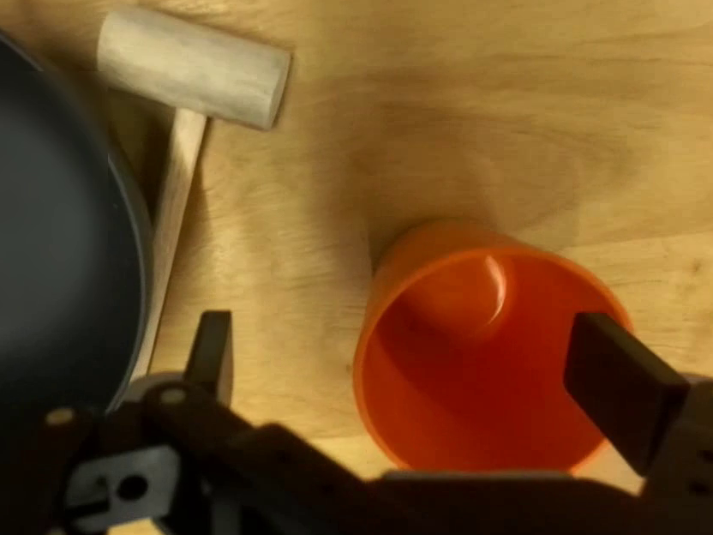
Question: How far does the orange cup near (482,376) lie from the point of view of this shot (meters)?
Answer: 0.245

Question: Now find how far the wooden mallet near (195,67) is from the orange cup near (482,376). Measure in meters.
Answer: 0.154

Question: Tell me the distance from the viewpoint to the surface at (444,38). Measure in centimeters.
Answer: 24.0

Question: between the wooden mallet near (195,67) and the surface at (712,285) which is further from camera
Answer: surface at (712,285)

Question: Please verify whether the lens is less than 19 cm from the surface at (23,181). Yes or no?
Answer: no

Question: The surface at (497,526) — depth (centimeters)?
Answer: 8.8

